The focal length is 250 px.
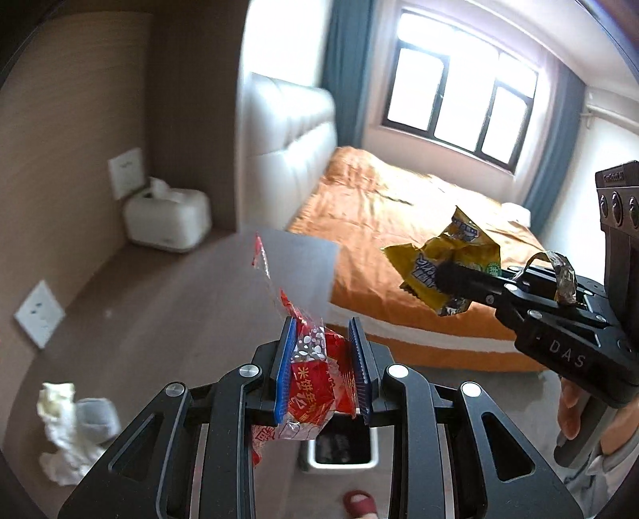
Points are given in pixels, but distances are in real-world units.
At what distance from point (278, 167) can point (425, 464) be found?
780 millimetres

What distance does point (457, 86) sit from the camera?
1.630 meters

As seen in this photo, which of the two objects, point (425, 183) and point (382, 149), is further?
point (382, 149)

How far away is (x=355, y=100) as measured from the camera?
1802mm

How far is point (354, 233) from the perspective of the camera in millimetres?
1015

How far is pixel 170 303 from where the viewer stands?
1.038 ft

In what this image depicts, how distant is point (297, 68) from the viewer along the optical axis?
1.103 metres

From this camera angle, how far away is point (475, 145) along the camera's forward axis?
6.355ft

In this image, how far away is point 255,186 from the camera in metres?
0.647

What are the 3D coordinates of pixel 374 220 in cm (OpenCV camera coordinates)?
(25.9, -22.1, 113.2)

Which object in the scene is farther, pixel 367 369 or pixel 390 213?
pixel 390 213

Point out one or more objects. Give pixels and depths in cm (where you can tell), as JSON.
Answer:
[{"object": "orange bed", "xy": [399, 224], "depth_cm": 115.9}, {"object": "red slipper", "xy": [360, 504]}, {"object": "crumpled white tissue", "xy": [64, 431]}, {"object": "white bin", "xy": [344, 449], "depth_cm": 72.0}, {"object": "white box", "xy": [168, 218], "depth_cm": 35.3}, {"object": "brown desk", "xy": [168, 304], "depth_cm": 31.5}]

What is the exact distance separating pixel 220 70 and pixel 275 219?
512mm

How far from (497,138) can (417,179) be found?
4.045 feet

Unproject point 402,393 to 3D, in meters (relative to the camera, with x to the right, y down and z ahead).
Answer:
(0.027, 0.040, 0.068)

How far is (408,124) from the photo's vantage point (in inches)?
79.92

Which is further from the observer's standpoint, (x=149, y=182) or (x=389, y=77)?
(x=389, y=77)

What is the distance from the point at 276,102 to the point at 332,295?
649 mm
